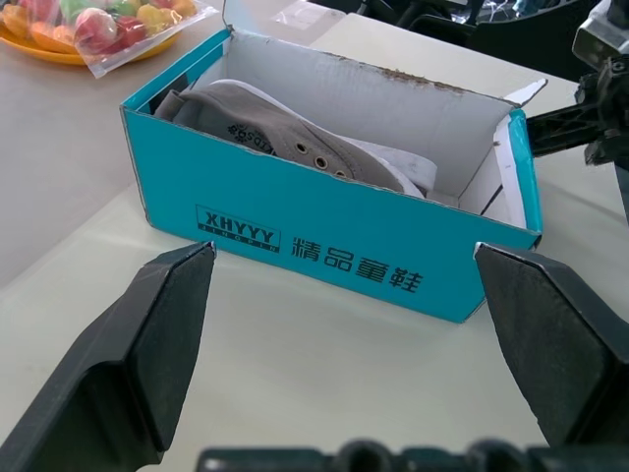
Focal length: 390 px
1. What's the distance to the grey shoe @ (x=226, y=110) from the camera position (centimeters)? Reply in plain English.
From where the picture was taken, the grey shoe @ (x=226, y=110) is about 23.8cm away.
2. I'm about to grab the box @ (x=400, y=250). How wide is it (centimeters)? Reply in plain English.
The box @ (x=400, y=250) is roughly 22.1cm across.
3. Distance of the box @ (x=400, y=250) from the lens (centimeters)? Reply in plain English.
From where the picture was taken, the box @ (x=400, y=250) is about 22.0cm away.
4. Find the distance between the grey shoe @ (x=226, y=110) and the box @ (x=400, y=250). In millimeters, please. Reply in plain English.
The estimated distance from the box @ (x=400, y=250) to the grey shoe @ (x=226, y=110) is 135mm.
